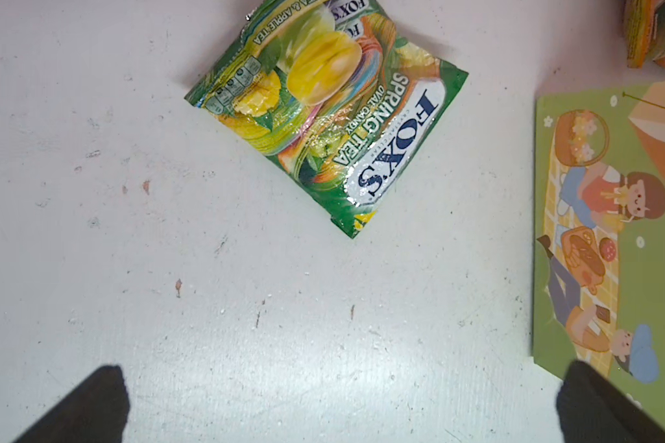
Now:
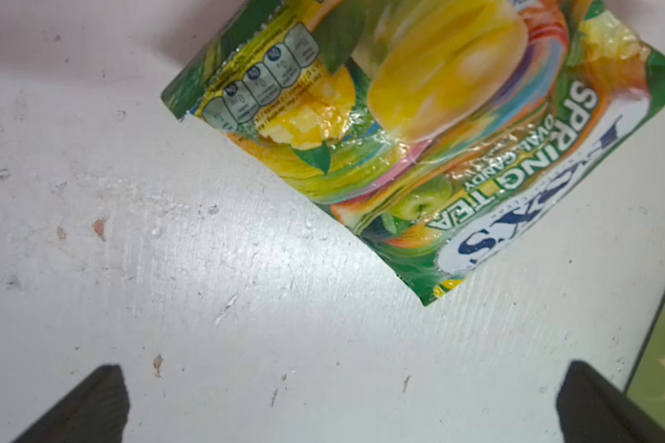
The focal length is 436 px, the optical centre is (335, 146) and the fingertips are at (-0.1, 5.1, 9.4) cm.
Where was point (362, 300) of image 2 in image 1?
[311, 240]
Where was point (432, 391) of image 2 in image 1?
[374, 320]
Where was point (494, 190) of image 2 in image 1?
[364, 133]
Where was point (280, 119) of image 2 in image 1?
[244, 100]
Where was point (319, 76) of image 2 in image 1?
[262, 77]
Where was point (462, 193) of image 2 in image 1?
[347, 136]
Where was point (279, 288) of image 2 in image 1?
[255, 230]
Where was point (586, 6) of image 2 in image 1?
[392, 37]
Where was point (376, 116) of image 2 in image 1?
[292, 93]
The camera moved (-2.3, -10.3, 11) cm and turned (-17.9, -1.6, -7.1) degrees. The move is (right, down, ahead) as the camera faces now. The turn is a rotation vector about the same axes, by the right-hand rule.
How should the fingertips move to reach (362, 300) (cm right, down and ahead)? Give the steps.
Match in image 1: (311, 240)
Lens distortion: small
Corrected for the turn = (311, 240) rotated by (17.9, 1.6, 7.1) degrees = (321, 100)
Disparity in y = 100 - 300 = -200 px
Pixels from centre = 100 - 146 = -46 px
Depth = (focal length · move down - pixels from centre · move ahead) / disparity = (436 · (-10.3) - (-46) · 11) / (-200) = (-4490.8 - (-506)) / (-200) = -3984.8 / (-200) = 19.9 cm
Right of the camera ≈ 1.2 cm
Down from the camera ≈ 6.6 cm
From the fingertips = (right, down, depth) - fingertips = (1.2, 6.6, 19.9) - (-0.1, 5.1, 9.4) = (1.3, 1.5, 10.5) cm
Between the fingers? no
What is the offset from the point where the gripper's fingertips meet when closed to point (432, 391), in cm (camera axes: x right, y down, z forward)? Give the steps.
Match in image 1: (374, 320)
Lens distortion: small
Corrected for the turn = (374, 320) rotated by (17.9, 1.6, 7.1) degrees = (371, 180)
Disparity in y = 180 - 391 = -211 px
Pixels from centre = 180 - 146 = 34 px
Depth = (focal length · move down - pixels from centre · move ahead) / disparity = (436 · (-10.3) - 34 · 11) / (-211) = (-4490.8 - 374) / (-211) = -4864.8 / (-211) = 23.1 cm
Right of the camera ≈ 5.1 cm
Down from the camera ≈ 12.2 cm
From the fingertips = (right, down, depth) - fingertips = (5.1, 12.2, 23.1) - (-0.1, 5.1, 9.4) = (5.2, 7.1, 13.7) cm
Between the fingers? no
